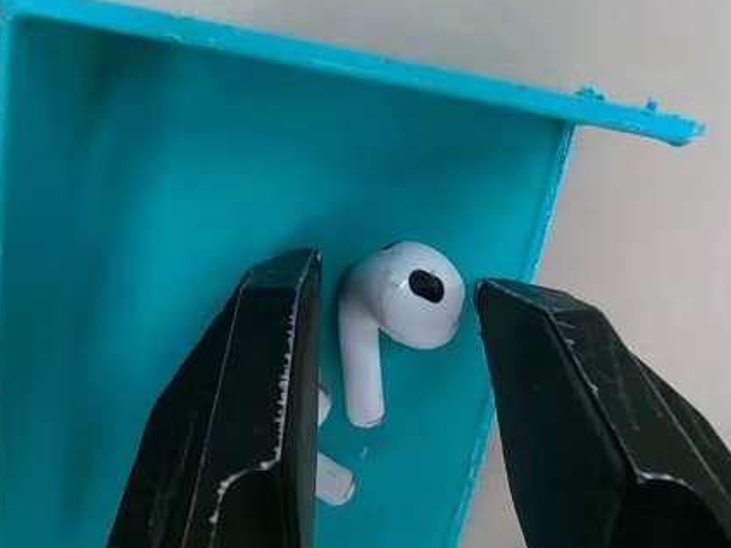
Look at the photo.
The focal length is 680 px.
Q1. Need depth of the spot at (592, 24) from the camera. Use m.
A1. 0.099

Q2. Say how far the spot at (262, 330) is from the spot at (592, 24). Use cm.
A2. 6.7

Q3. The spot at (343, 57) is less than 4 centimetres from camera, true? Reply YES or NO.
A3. NO

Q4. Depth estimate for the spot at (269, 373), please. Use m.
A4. 0.066

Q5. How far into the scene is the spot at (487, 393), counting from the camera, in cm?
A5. 11.0

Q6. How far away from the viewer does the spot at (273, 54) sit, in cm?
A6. 6.4

